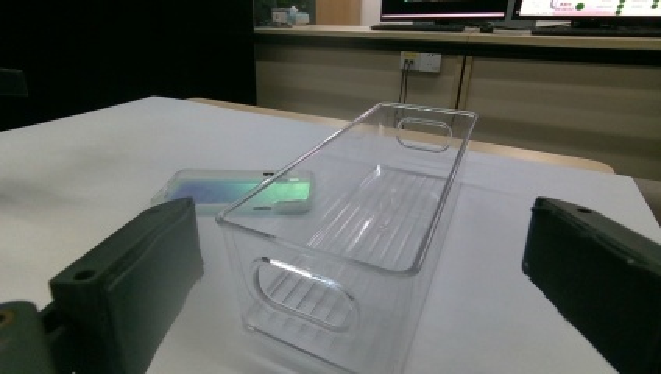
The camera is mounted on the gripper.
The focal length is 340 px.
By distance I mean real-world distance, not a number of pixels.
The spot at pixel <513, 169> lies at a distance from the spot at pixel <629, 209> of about 10.7 cm.
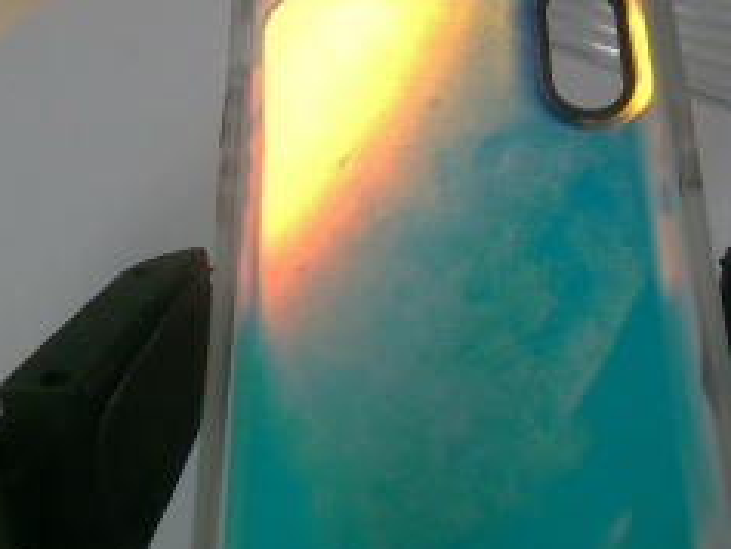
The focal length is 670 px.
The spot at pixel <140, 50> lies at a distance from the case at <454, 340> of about 21.9 cm.
